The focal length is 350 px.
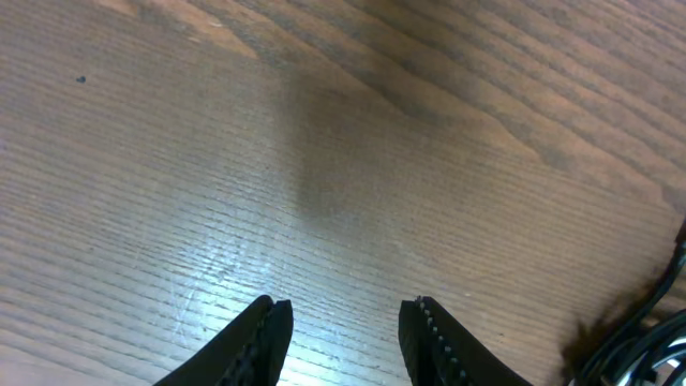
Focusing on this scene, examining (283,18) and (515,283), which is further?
(515,283)

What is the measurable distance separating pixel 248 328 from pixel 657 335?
23.7 cm

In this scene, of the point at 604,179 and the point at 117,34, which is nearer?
the point at 117,34

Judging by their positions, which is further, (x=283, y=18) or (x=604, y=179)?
(x=604, y=179)

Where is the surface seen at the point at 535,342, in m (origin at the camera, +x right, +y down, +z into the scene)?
(0.111, 0.087, 0.202)

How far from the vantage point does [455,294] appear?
7.65 inches

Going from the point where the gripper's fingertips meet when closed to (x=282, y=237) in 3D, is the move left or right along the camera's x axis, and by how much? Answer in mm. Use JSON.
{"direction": "left", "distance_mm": 32}

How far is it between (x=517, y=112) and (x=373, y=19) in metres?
0.092

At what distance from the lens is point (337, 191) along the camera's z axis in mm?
183

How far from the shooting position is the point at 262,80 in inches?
6.87

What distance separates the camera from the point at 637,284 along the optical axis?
205mm

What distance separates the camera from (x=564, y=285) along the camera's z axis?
200mm

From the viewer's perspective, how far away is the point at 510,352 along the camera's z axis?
0.201 meters

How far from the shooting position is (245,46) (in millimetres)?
172

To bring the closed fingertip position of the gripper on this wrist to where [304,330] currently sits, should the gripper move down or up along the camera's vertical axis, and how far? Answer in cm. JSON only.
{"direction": "down", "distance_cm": 4.0}

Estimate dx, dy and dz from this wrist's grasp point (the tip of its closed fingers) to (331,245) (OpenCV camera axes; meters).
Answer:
(-0.006, -0.007, 0.090)

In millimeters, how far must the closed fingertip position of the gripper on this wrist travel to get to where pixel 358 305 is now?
98

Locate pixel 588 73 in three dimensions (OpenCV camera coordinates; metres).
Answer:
(0.135, -0.067, 0.191)

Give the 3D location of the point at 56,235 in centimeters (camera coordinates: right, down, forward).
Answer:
(-14.3, 2.1, 17.1)

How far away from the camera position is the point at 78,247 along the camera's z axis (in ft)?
0.565

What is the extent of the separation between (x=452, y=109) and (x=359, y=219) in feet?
0.251

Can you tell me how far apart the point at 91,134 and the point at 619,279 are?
29.8 cm

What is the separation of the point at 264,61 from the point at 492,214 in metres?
0.146

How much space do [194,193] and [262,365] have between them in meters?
0.117

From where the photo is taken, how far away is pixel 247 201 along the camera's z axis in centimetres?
17.9
